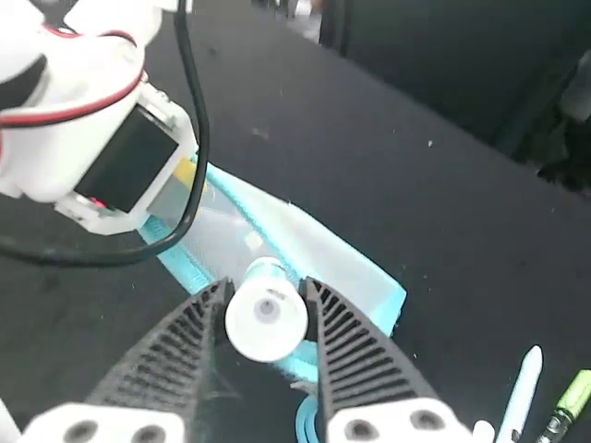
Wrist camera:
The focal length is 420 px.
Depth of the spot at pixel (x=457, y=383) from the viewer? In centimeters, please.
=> 28.5
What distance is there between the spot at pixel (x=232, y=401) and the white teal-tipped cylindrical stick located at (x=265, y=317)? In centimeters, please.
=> 18.1
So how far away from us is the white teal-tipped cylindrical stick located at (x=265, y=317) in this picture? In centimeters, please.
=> 11.5
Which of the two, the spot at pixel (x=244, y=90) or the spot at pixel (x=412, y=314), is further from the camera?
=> spot at pixel (x=244, y=90)
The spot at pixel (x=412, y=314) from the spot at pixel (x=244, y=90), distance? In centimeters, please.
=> 29.2
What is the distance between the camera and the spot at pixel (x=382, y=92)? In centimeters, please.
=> 46.9
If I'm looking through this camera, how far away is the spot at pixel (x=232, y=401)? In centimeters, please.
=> 26.9
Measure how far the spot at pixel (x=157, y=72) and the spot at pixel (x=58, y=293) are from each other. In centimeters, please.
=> 27.3
